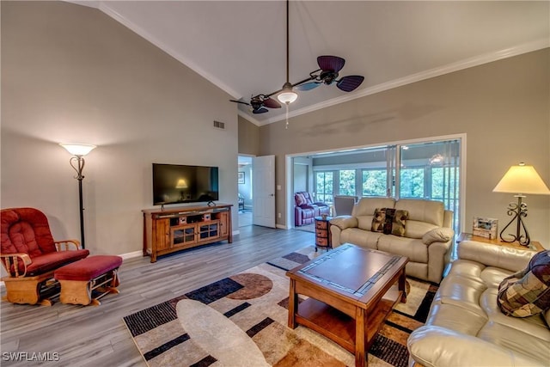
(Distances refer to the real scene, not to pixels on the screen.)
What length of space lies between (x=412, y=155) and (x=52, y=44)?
20.3ft

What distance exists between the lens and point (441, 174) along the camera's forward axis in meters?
3.96

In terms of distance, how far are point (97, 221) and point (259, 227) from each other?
386 cm

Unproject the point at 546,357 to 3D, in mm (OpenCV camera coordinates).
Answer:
(1397, 899, 1131)

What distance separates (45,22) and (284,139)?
477 cm

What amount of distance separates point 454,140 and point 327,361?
392 centimetres

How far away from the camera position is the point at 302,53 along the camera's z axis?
3760 millimetres

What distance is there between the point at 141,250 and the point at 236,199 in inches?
90.6

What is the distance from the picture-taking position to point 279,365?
1642 mm

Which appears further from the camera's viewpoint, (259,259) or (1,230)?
(259,259)

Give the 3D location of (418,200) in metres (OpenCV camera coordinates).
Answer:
(2.32, 0.28, 3.56)

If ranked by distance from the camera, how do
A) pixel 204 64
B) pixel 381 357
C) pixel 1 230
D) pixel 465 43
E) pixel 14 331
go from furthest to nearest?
pixel 204 64 > pixel 465 43 > pixel 1 230 > pixel 14 331 > pixel 381 357

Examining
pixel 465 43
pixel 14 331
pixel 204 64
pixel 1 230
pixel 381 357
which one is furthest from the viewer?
pixel 204 64

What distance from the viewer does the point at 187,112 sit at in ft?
15.2

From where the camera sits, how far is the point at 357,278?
1.97 m

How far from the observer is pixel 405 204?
11.9ft

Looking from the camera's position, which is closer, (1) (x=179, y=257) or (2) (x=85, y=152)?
(2) (x=85, y=152)

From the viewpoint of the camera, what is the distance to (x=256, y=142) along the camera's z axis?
22.1ft

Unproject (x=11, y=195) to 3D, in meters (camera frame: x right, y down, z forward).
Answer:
(-3.55, 0.16, 2.96)

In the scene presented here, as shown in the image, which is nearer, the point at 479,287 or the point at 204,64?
the point at 479,287

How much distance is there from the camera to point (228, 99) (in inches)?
210

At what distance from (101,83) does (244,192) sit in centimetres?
756

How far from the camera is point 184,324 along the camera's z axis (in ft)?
6.92
